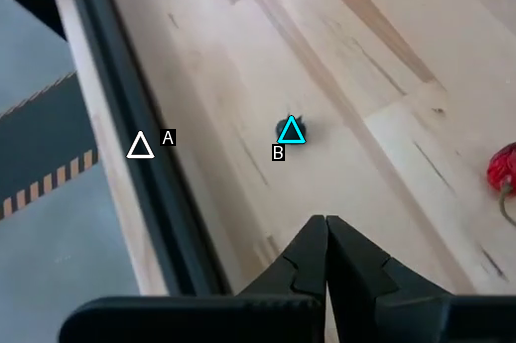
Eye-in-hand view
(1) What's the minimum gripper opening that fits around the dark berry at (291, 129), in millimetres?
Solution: 15mm.
